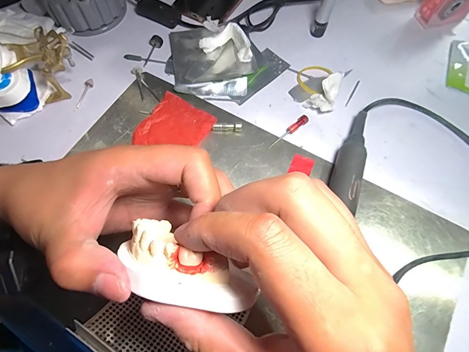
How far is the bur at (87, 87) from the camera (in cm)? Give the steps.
Opposite edges: (93, 80), (75, 106)
True span ≈ 3.9 cm
Apparent span = √((93 − 75)² + (106 − 80)²) = 32 px
Focal length ≈ 280 px
Depth = focal length × true span / apparent span = 280 × 3.9 / 32 = 34.1 cm
